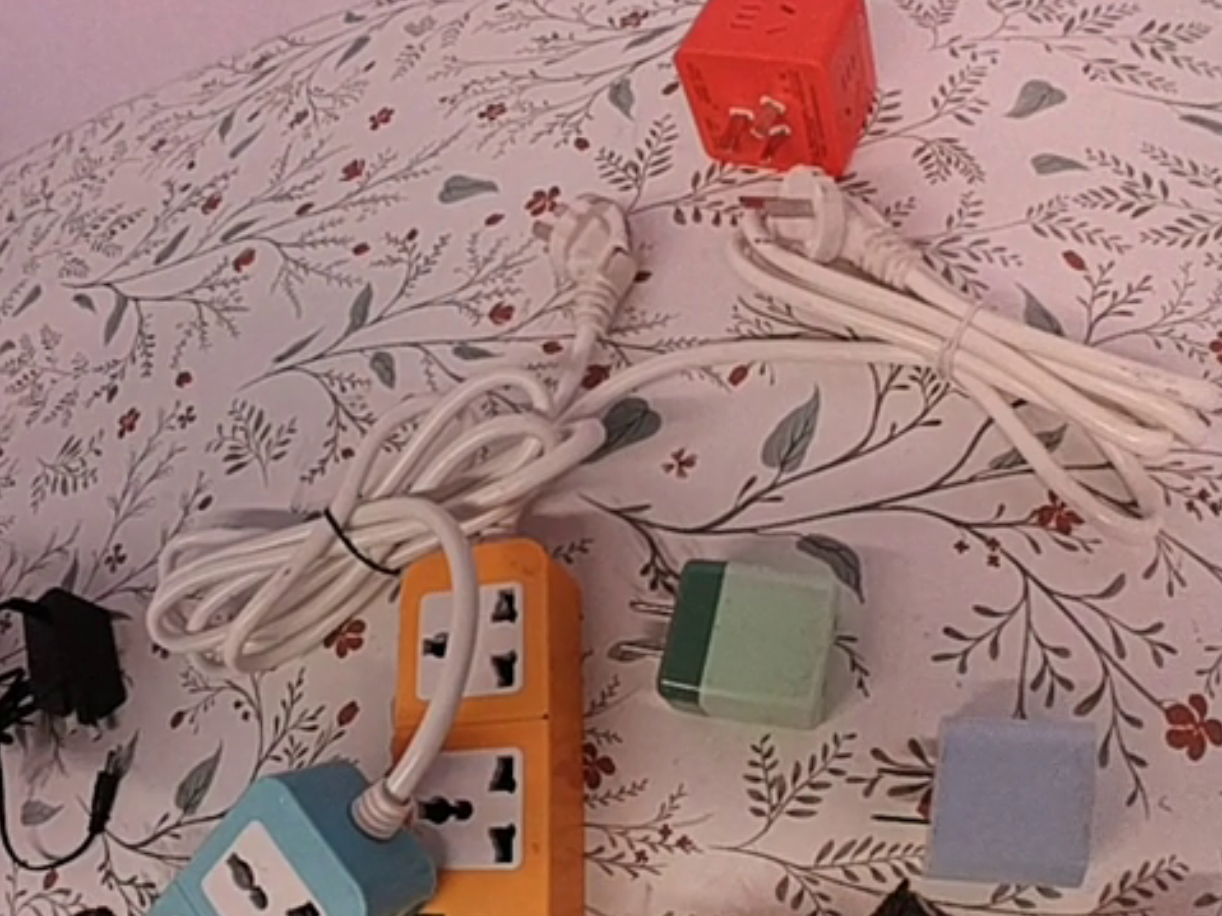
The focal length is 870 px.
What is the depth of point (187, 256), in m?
0.465
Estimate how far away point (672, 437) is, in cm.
28.7
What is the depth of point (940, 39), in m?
0.307
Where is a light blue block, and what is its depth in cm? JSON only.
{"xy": [1011, 815], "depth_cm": 17.4}
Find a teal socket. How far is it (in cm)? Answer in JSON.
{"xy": [751, 626], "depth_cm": 22.3}
